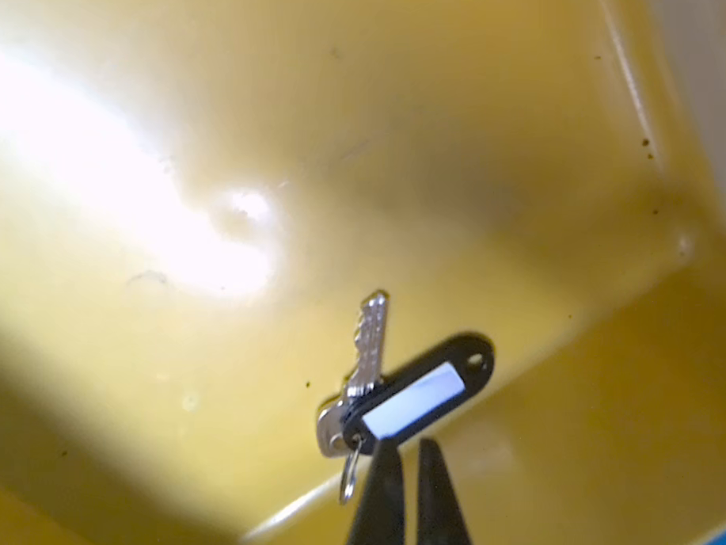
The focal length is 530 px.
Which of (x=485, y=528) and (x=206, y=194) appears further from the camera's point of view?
(x=485, y=528)

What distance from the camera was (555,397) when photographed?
0.482 feet

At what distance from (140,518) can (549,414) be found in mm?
112

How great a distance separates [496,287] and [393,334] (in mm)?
30

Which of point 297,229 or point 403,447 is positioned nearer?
point 297,229

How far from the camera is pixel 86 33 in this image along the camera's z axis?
0.10 m

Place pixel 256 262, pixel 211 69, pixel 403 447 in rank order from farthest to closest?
pixel 403 447 → pixel 256 262 → pixel 211 69

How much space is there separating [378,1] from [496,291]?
7.6cm

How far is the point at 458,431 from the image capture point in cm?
15.7

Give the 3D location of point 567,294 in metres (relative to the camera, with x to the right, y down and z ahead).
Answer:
(0.057, 0.005, 0.147)

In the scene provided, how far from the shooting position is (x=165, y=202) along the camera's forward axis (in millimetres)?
117

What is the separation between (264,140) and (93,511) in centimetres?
10.3

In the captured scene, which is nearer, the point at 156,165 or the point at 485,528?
the point at 156,165

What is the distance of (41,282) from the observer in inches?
4.79

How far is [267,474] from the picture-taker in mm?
157

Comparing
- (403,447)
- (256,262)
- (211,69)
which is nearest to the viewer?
(211,69)

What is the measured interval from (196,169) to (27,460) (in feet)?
0.27

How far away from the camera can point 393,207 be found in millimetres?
127

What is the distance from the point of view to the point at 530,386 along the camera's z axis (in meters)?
0.15

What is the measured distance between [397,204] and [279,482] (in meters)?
0.08

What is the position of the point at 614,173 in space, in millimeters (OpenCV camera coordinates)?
(65, -24, 133)

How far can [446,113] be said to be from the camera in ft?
0.39

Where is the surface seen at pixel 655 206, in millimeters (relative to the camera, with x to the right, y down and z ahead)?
(79, -17, 139)
